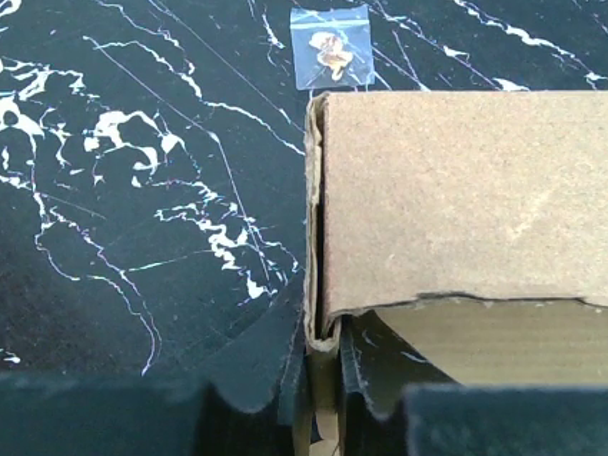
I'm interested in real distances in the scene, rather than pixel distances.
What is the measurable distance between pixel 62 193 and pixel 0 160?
0.03m

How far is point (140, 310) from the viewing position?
0.21m

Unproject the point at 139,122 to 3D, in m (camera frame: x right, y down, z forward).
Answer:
(-0.074, -0.048, 0.254)

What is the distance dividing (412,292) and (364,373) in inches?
0.57

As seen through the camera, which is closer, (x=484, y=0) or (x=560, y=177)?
(x=560, y=177)

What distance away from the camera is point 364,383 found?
0.260 feet

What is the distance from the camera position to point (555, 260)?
88 mm

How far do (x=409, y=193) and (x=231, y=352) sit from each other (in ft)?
0.13

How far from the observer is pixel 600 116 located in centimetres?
10.4

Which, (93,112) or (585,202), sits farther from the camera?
(93,112)

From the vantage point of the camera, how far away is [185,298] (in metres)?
0.21

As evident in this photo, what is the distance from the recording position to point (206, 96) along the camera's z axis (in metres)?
0.26

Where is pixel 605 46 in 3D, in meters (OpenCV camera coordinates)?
(0.158, -0.095, 0.281)

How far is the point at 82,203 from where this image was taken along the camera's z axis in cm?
23.1

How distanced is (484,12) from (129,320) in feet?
0.78

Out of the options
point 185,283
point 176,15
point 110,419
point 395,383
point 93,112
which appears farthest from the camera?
point 176,15

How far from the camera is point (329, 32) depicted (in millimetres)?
283

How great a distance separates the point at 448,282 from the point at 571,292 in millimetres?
19

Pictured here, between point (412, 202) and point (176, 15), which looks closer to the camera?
point (412, 202)

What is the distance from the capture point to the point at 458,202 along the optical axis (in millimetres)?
95

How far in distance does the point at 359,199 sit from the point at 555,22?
254 mm

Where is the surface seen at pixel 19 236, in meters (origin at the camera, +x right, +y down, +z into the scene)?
(-0.112, 0.003, 0.224)

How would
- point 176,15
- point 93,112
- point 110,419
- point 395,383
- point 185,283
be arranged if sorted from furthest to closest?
1. point 176,15
2. point 93,112
3. point 185,283
4. point 395,383
5. point 110,419
